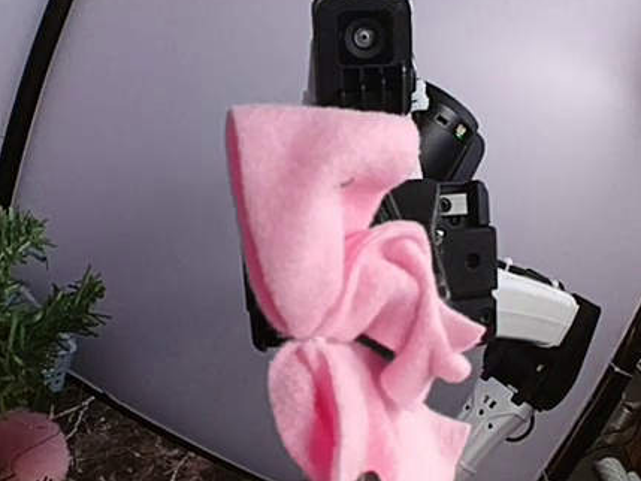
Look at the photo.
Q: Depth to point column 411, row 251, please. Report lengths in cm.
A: 11.5cm
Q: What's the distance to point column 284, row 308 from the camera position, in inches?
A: 4.0in
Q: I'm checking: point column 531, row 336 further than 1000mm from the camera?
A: No
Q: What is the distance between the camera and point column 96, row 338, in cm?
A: 79.7cm
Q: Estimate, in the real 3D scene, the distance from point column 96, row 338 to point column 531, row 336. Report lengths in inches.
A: 26.8in
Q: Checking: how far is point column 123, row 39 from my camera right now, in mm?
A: 707mm
